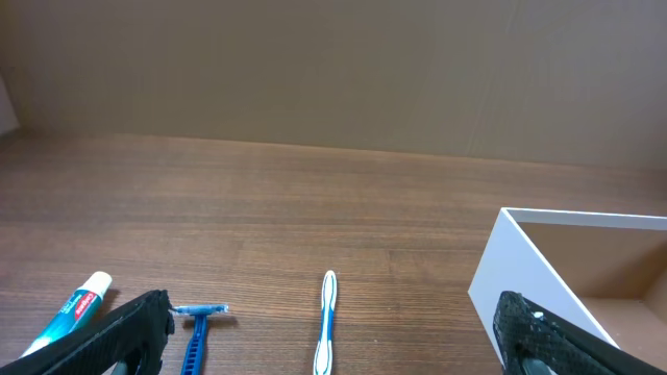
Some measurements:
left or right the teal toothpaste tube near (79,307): Left.
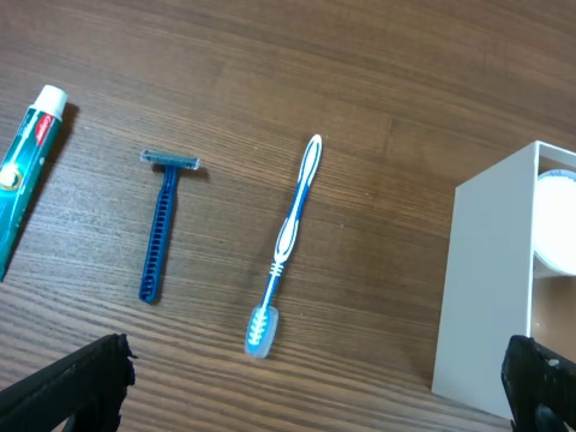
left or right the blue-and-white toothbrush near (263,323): Left.
